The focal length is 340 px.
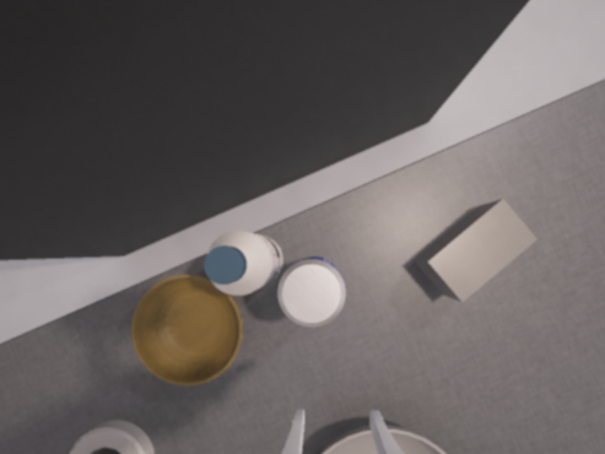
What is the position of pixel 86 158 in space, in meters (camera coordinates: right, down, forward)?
(-0.288, -0.089, 0.484)

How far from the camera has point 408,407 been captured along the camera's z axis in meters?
0.375

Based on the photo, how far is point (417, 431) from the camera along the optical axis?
372 mm

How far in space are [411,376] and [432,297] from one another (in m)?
0.095

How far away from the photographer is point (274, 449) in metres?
0.381

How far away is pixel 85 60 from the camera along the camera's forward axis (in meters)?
0.328

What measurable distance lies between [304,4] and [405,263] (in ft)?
0.970

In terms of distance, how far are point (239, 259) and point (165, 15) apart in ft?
0.737

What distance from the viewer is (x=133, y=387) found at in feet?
1.303

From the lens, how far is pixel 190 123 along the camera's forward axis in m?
0.505

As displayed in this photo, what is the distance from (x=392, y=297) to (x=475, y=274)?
0.314ft

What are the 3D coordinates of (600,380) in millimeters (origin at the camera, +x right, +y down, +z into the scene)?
(347, 179, 363)

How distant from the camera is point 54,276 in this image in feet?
3.771

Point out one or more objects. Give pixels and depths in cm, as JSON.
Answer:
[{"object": "bottle", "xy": [236, 264], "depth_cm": 26.0}, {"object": "bowl", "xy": [187, 330], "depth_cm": 39.4}, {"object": "block", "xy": [475, 249], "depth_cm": 33.1}, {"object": "can", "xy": [312, 292], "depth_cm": 25.9}]

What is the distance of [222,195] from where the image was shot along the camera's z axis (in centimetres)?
93.0
